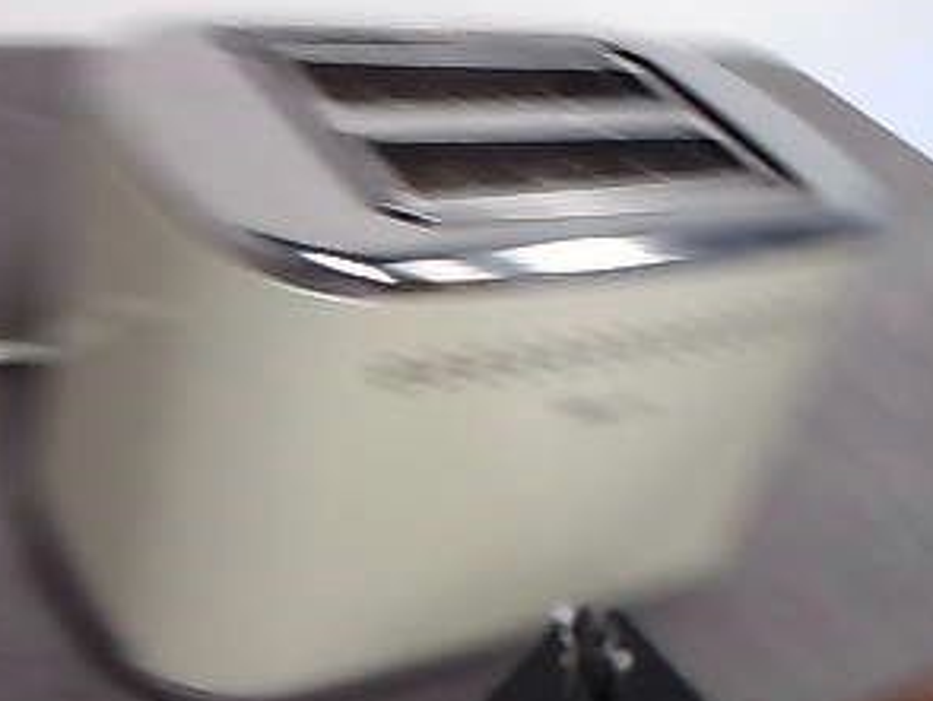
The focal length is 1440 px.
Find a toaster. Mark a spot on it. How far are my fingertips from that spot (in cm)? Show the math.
Where the fingertips would meet: pixel (591, 660), depth ~ 13.3 cm
Toaster: pixel (445, 328), depth ~ 38.0 cm
Forward = object depth - fingertip depth = 38.0 - 13.3 = 24.7 cm
Right of the fingertips ~ -3.9 cm
Down from the fingertips ~ -3.8 cm
Distance = sqrt(forward**2 + right**2 + down**2) = sqrt(24.7**2 + (-3.9)**2 + (-3.8)**2) = 25.3 cm
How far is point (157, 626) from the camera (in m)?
0.423
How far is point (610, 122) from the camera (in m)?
0.482
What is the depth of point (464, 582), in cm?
45.4
